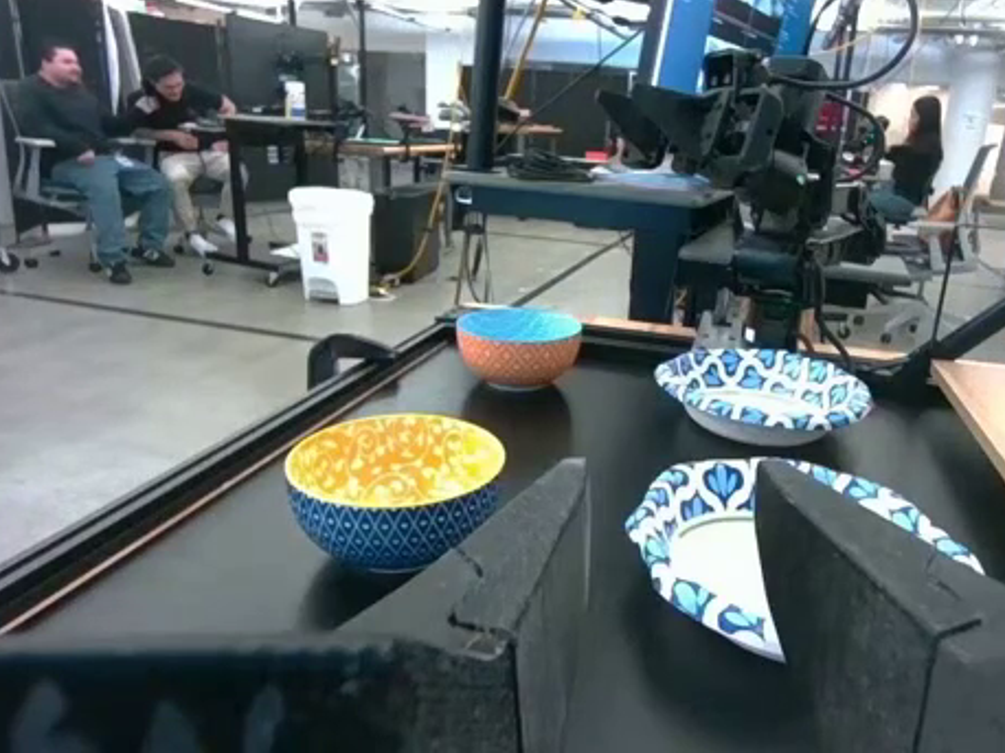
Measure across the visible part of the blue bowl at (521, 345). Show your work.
Physical span ≈ 10.9 cm
Opposite edges: (458, 343), (578, 352)
Span in pixels = √((578 − 458)² + (352 − 343)²) = 120 px
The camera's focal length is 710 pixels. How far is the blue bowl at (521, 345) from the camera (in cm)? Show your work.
Depth = focal length × physical span / span in pixels = 710 × 10.9 / 120 = 64.5 cm
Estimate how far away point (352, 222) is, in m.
3.964
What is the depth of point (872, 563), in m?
0.071
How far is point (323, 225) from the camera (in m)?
3.924
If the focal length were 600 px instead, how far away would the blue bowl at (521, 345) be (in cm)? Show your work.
Depth = focal length × physical span / span in pixels = 600 × 10.9 / 120 = 54.5 cm
